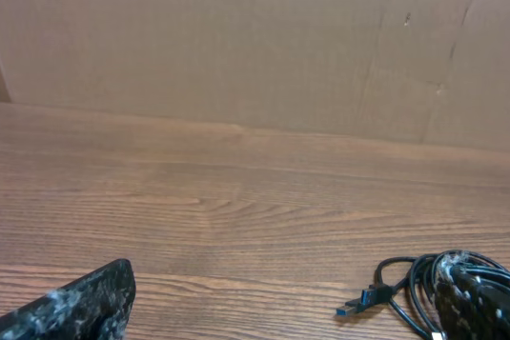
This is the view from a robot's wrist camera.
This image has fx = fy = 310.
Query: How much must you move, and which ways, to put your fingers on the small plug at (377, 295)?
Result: Head 7.9 centimetres right, 15.1 centimetres down and 12.8 centimetres forward.
